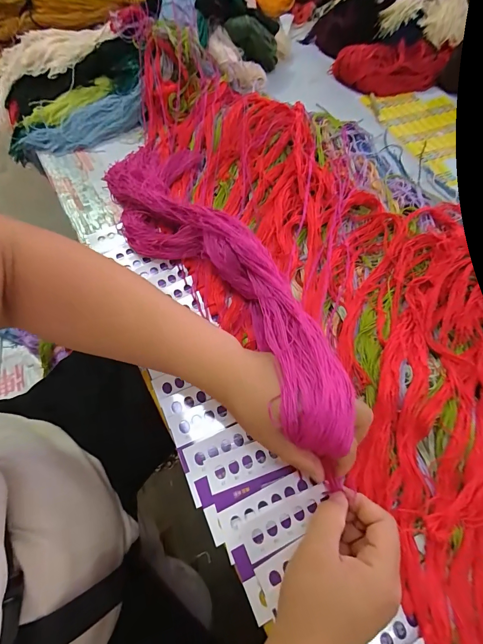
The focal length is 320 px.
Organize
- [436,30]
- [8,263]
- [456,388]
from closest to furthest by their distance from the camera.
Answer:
1. [8,263]
2. [456,388]
3. [436,30]

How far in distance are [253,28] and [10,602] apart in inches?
31.23

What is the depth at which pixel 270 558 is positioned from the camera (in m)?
0.271

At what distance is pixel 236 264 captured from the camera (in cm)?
35.7

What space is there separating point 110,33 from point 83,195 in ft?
1.002

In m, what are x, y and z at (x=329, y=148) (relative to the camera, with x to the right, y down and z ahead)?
(0.129, -0.255, 0.472)

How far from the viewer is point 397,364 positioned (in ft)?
1.035

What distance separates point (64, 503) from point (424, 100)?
2.655 ft

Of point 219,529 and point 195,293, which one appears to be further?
point 195,293

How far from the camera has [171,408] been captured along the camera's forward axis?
329 mm

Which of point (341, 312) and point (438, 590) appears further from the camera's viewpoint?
point (341, 312)

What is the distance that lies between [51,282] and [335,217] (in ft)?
1.068

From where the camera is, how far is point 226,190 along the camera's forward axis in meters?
0.442

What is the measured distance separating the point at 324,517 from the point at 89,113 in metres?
0.638

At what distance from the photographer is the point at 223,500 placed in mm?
293

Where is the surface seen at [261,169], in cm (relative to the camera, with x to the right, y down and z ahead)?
(2.8, -20.8, 43.6)

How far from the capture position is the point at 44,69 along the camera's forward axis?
519 mm

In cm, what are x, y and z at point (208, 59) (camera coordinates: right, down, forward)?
(-5.6, -44.3, 54.1)

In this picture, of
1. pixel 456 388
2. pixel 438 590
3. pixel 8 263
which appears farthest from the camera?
pixel 456 388

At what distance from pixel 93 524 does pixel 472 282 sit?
0.462 metres

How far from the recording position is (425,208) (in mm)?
414

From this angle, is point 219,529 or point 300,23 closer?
point 219,529

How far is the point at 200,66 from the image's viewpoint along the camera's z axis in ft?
1.741
